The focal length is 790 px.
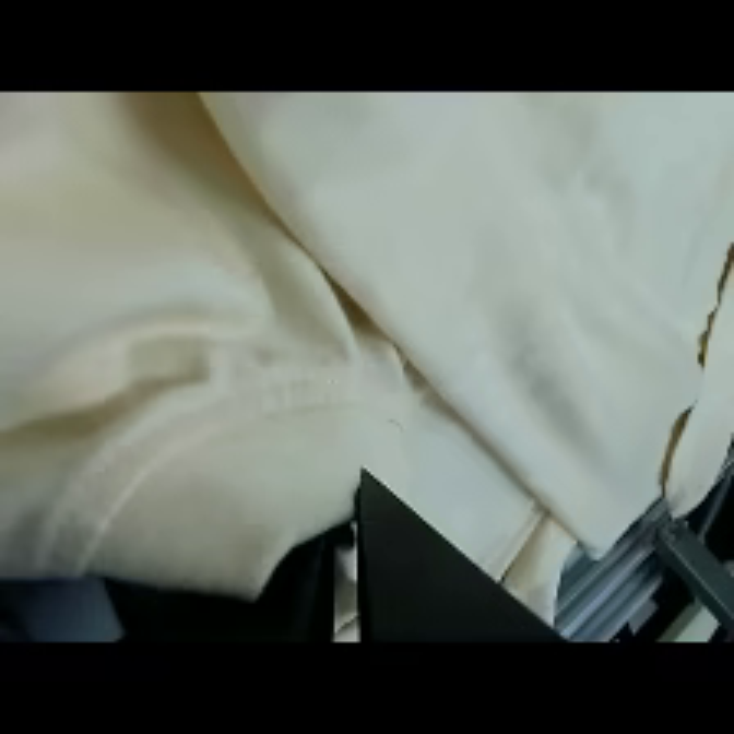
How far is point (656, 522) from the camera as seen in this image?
631 millimetres

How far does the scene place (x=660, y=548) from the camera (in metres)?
0.620

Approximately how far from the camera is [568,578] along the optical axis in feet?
1.885

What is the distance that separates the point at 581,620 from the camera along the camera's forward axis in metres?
0.590

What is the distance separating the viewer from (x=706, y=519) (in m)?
0.725

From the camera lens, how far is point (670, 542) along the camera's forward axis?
24.26 inches

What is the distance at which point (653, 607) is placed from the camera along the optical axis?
0.762 meters
